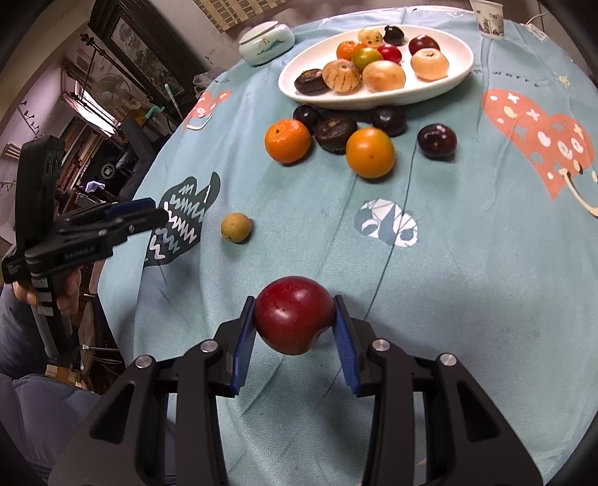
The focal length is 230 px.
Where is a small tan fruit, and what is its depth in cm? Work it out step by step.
Pixel: (235, 228)
Endpoints: (230, 241), (241, 213)
Size in the image = sqrt((241 - 230)^2 + (241 - 213)^2) = 30 px
Physical size: about 2.5 cm
Distance = focal length * physical size / size in the image = 230 * 2.5 / 30 = 19.2 cm
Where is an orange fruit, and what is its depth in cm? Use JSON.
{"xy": [287, 140], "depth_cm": 19.2}
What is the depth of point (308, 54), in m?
0.27
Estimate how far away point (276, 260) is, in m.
0.18
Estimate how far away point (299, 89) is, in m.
0.23
